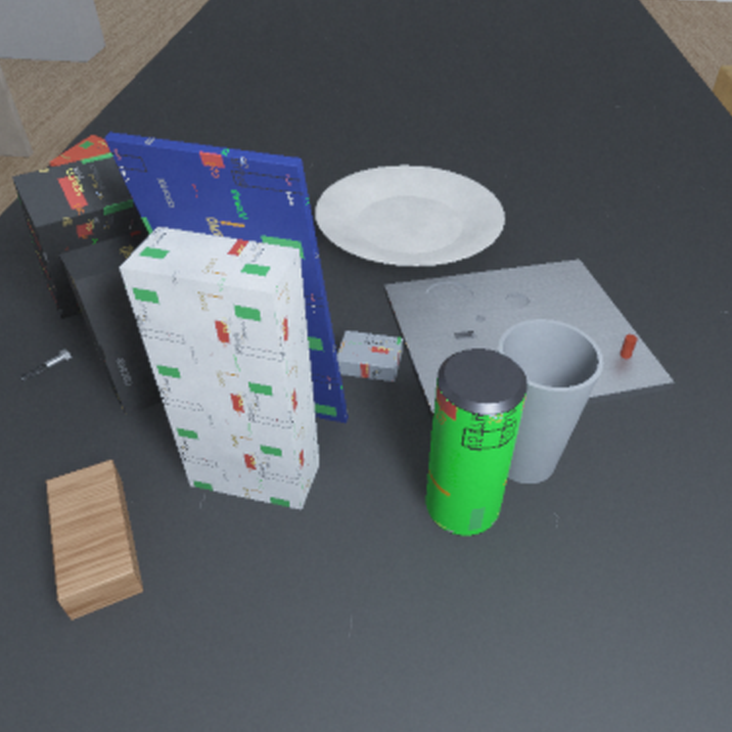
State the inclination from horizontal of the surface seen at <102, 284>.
Approximately 89°.
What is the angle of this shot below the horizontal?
Approximately 45°.
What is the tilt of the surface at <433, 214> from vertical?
Approximately 90°.
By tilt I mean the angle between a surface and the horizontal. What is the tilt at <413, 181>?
Approximately 21°.
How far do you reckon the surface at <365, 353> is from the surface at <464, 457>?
Approximately 19.1 centimeters.
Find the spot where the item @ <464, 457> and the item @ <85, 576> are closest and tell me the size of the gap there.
Approximately 19.1 centimeters.
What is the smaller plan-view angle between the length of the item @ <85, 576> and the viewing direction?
Approximately 23°.
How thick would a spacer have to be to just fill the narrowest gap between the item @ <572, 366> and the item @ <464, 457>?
Approximately 0.6 centimeters.
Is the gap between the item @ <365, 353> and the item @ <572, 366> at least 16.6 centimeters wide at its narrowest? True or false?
False.
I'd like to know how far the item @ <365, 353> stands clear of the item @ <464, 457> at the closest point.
Approximately 10.4 centimeters.
